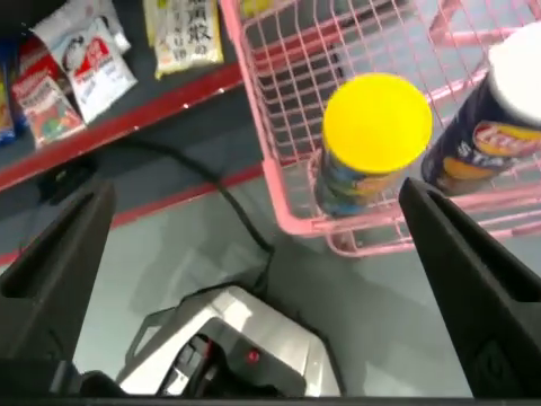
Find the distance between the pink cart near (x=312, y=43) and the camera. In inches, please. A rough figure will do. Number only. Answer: 23
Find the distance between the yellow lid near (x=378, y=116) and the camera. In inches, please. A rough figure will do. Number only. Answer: 10
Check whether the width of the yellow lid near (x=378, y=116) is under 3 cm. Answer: No
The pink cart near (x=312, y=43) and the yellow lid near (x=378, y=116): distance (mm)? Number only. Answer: 406
